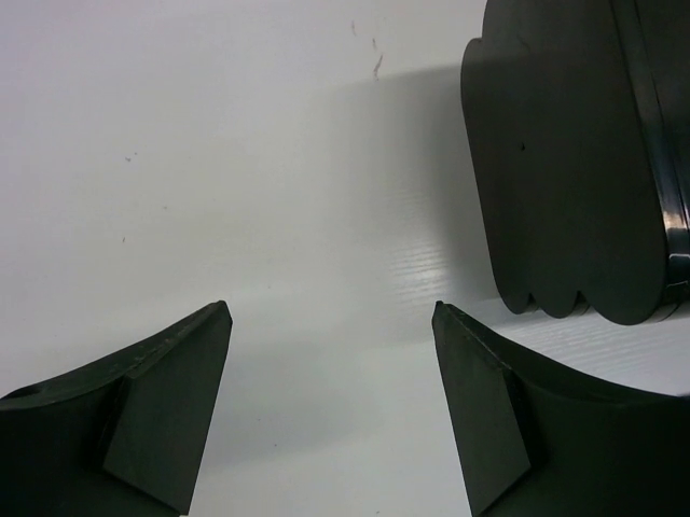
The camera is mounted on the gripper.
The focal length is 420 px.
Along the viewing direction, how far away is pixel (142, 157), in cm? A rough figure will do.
34
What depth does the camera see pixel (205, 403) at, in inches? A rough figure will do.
5
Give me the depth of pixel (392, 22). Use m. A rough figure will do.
0.35
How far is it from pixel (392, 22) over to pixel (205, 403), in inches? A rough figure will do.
13
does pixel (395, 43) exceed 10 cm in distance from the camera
yes
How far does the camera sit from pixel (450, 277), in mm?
323
